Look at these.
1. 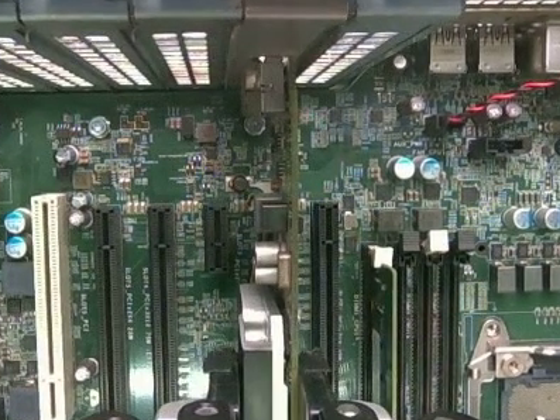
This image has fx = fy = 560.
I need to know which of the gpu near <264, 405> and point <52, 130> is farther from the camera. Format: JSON {"estimate": "point <52, 130>"}
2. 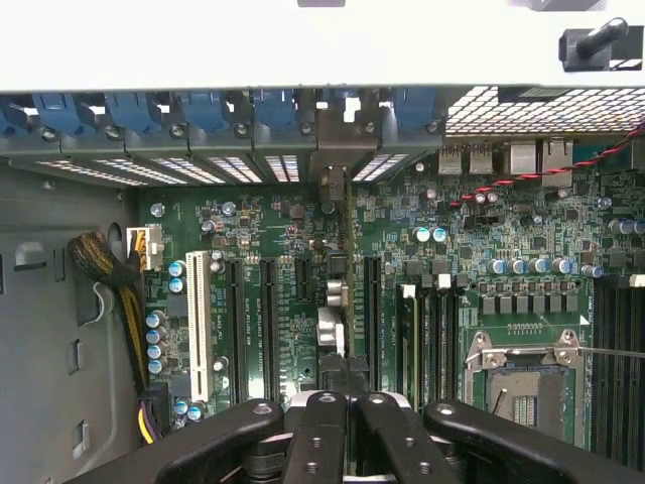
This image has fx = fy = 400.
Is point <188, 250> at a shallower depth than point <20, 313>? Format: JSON {"estimate": false}
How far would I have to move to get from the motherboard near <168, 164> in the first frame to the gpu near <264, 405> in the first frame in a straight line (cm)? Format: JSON {"estimate_cm": 10}
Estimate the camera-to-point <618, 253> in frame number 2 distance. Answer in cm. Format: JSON {"estimate_cm": 24}
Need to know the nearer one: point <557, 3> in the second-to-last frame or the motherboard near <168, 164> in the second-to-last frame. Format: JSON {"estimate": "point <557, 3> in the second-to-last frame"}
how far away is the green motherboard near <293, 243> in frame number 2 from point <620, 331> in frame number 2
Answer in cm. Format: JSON {"estimate_cm": 21}
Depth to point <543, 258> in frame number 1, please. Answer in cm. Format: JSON {"estimate_cm": 22}
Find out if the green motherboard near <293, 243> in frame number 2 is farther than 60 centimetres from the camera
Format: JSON {"estimate": false}
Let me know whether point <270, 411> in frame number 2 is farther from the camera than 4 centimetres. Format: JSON {"estimate": true}
